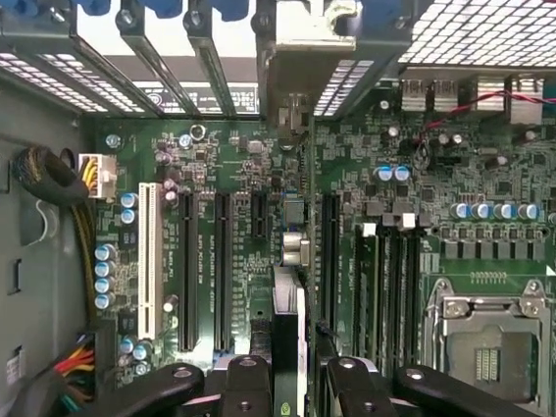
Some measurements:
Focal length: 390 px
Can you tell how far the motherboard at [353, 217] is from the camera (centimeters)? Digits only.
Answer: 22.5
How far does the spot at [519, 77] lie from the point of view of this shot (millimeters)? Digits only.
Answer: 197
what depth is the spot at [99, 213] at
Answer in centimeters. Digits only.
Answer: 22.0
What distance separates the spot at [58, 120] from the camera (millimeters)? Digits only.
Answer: 192
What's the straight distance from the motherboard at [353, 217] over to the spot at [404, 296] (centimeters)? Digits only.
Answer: 5.5
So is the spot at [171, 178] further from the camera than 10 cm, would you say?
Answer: yes
